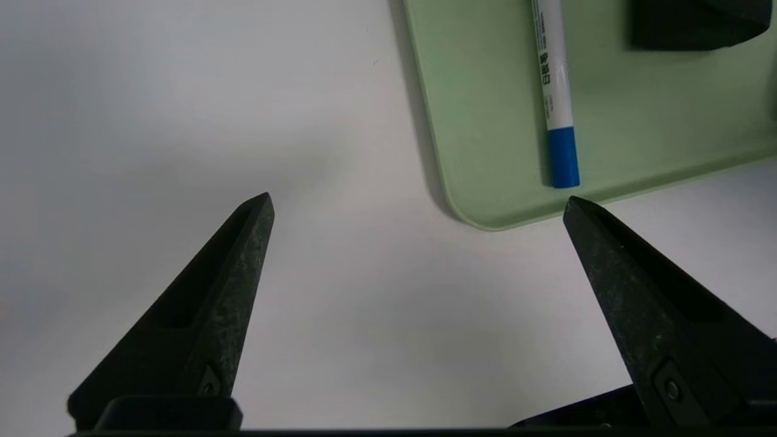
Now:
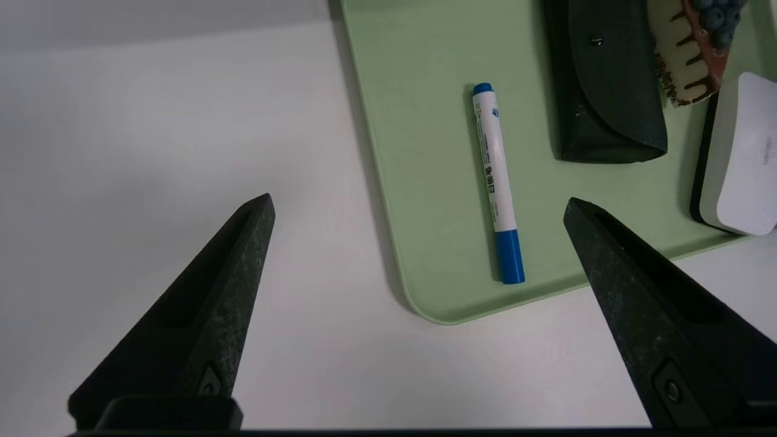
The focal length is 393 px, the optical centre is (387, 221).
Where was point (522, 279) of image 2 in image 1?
[576, 182]
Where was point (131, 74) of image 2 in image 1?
out of view
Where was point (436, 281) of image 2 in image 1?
[481, 186]
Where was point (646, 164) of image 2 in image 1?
[735, 49]
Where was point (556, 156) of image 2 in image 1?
[625, 45]
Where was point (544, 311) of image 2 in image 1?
hidden
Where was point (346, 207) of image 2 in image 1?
[384, 103]
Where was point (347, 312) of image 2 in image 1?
[386, 217]
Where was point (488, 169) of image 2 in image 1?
[543, 55]
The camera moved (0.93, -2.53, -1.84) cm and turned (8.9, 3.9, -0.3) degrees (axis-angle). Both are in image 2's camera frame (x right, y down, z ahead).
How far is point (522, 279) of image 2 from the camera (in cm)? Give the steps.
Match in image 1: (576, 182)
Lens distortion: small
With the camera's turn undone = (576, 182) rotated by (-8.9, -3.9, 0.3) degrees = (544, 244)
Parallax in y = 244 − 279 = -35 px
Pixels from centre = 244 − 221 = 23 px
Depth = (focal length × move down − pixels from centre × move ahead) / parallax = (393 × (-2.53) − 23 × (-1.84)) / (-35) = (-994.29 − (-42.32)) / (-35) = -951.97 / (-35) = 27.2 cm
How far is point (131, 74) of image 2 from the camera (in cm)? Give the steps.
Match in image 1: out of view, so can't triangulate
Estimated depth ≈ 24.6 cm
